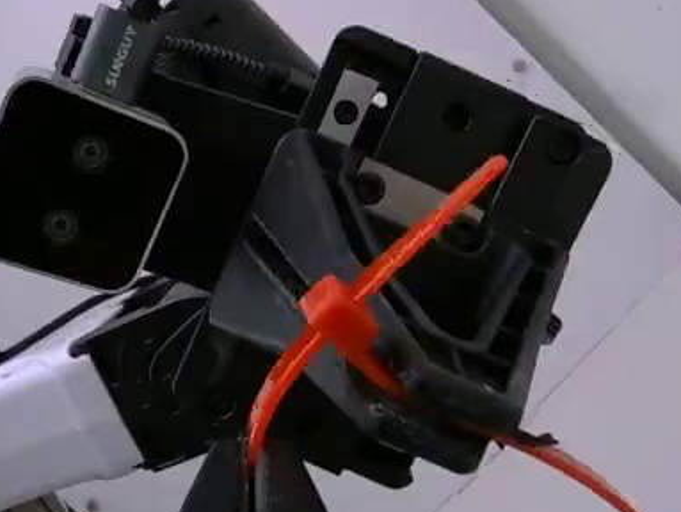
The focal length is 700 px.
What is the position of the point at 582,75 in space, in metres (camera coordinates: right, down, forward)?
(0.288, -0.217, 0.865)

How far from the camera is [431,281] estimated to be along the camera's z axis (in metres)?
0.143

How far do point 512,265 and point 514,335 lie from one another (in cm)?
3.0

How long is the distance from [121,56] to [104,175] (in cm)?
2.7

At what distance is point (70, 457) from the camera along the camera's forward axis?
0.260 metres

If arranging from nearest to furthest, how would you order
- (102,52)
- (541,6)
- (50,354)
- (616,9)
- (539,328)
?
1. (539,328)
2. (102,52)
3. (50,354)
4. (616,9)
5. (541,6)

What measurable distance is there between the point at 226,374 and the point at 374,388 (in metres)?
0.080

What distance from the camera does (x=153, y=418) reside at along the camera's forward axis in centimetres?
25.1

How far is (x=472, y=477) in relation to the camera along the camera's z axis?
0.861 meters

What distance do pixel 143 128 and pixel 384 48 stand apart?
0.058m

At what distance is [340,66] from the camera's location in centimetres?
16.4

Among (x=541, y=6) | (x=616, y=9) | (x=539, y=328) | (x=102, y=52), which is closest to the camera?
(x=539, y=328)

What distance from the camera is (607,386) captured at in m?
0.804

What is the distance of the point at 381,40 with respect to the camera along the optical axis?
0.160m

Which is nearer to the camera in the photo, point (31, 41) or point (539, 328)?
point (539, 328)

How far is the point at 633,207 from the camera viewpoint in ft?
2.896

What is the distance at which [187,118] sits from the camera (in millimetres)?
165

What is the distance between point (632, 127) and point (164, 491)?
2.324 ft

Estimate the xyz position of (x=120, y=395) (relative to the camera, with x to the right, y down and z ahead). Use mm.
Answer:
(-80, 51, 249)

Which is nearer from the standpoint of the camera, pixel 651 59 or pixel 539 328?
pixel 539 328

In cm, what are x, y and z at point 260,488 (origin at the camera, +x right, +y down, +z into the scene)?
(-0.9, 2.5, 7.7)

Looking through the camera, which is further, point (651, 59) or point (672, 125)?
point (672, 125)

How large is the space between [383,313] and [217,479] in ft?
0.102
